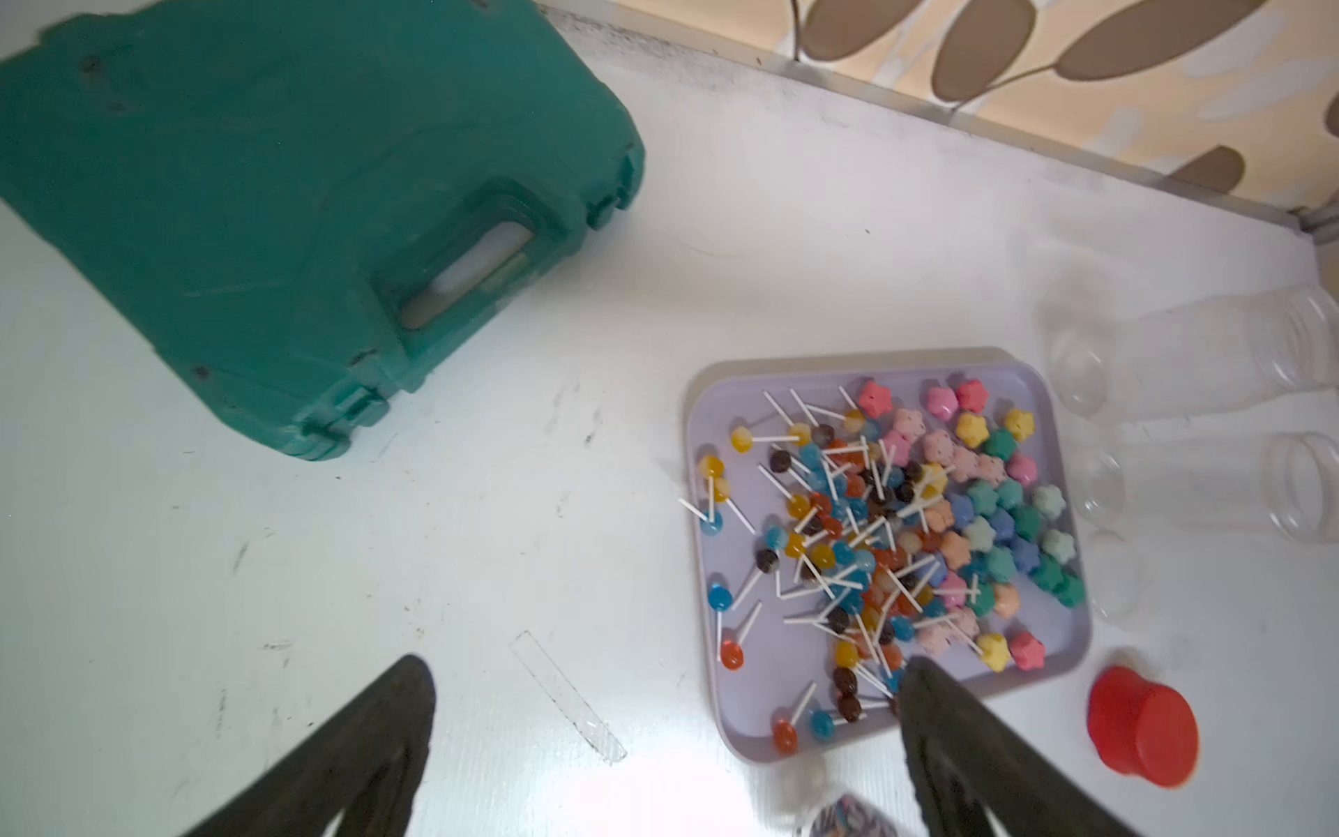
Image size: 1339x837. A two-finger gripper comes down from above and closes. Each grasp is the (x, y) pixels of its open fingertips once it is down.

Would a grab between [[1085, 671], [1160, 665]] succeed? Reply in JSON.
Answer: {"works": false, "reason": "slips"}

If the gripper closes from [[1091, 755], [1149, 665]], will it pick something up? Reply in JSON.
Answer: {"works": true}

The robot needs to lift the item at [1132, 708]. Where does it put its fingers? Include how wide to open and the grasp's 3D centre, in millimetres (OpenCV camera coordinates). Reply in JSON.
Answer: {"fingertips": [[1123, 790], [1137, 658]], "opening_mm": 90, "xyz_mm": [355, 220, 359]}

